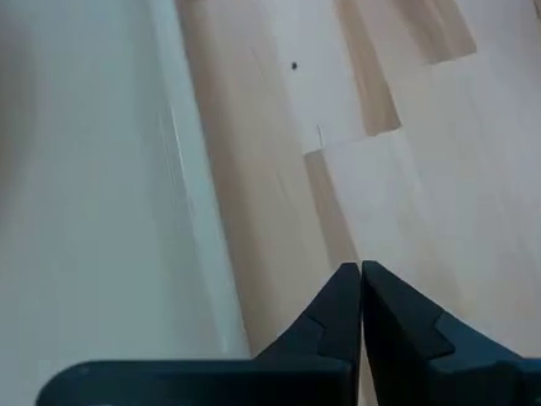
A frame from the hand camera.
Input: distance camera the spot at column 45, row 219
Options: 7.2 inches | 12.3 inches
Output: 7.2 inches
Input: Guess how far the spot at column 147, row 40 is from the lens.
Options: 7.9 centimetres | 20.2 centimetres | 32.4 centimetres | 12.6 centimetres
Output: 20.2 centimetres
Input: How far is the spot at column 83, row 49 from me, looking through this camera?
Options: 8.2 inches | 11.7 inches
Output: 8.2 inches
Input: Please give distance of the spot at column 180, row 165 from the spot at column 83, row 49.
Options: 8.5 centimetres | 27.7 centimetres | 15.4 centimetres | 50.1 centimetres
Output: 8.5 centimetres
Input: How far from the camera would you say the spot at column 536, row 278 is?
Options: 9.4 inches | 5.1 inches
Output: 5.1 inches
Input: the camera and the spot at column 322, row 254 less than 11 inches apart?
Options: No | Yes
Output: Yes
